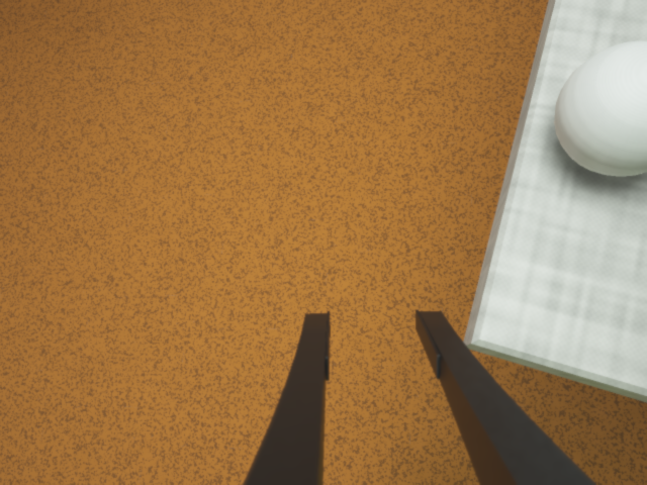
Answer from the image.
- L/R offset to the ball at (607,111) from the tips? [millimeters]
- Right by 64mm
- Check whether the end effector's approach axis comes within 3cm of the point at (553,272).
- Nope
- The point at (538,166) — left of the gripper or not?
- Nope
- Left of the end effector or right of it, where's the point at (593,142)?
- Right
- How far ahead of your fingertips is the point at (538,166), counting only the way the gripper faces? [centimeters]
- 4cm
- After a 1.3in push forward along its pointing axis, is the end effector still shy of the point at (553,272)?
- Nope
